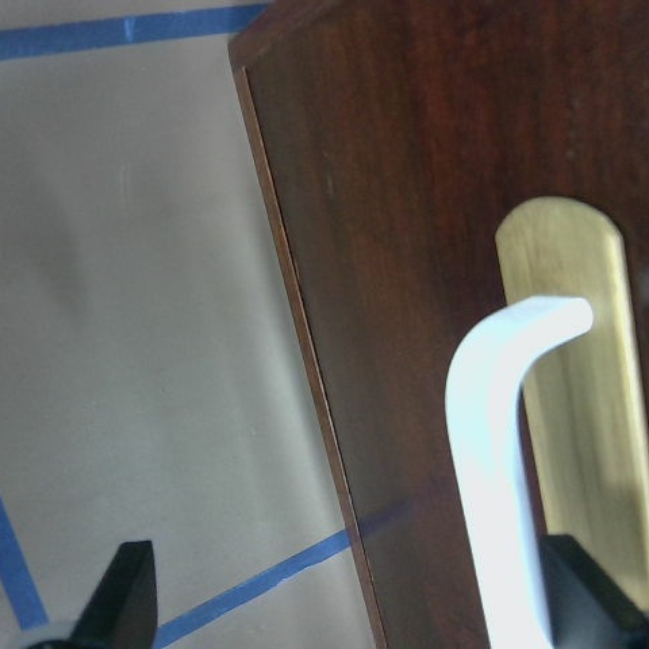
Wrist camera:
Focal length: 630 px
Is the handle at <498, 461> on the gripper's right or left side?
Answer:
right
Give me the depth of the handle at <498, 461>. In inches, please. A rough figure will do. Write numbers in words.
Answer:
five inches
